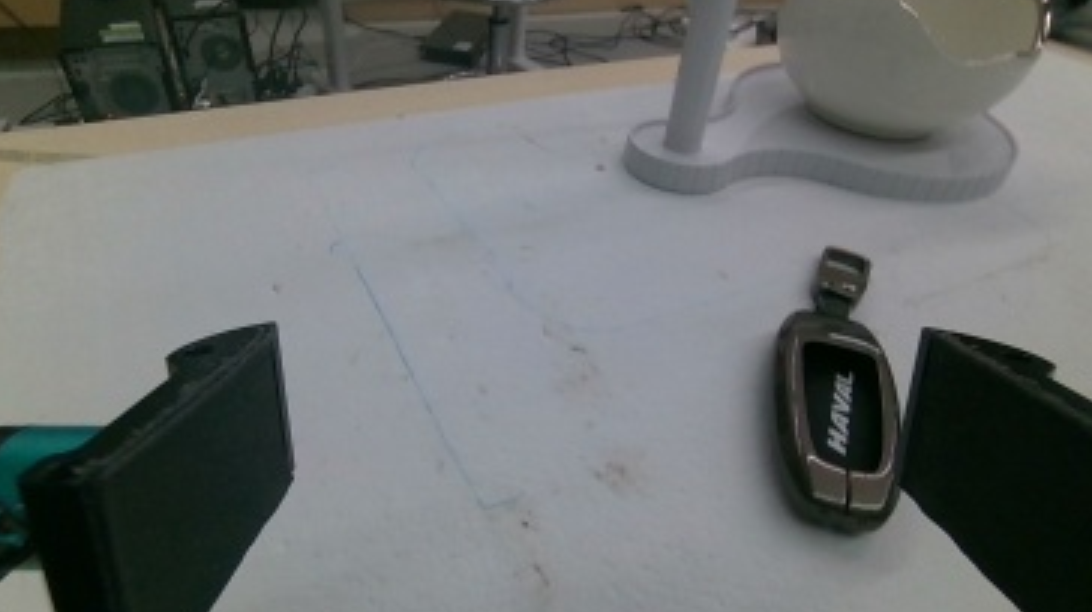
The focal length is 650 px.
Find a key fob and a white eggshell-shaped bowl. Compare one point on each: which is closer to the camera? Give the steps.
Key fob: at (835, 382), depth ~ 21.9 cm
White eggshell-shaped bowl: at (910, 31), depth ~ 32.1 cm
Depths: 21.9 < 32.1
Answer: key fob
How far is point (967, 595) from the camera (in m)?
0.180
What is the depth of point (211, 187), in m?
0.311
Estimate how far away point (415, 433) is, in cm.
20.8
